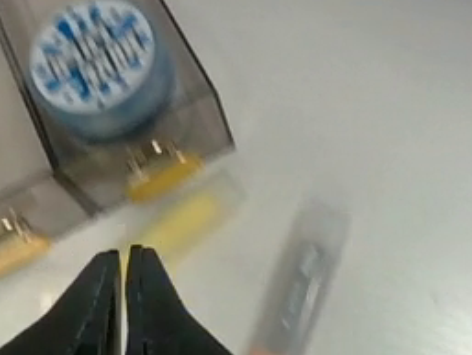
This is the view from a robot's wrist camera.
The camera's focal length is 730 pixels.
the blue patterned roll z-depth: 12.7 inches
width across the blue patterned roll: 2.4 inches
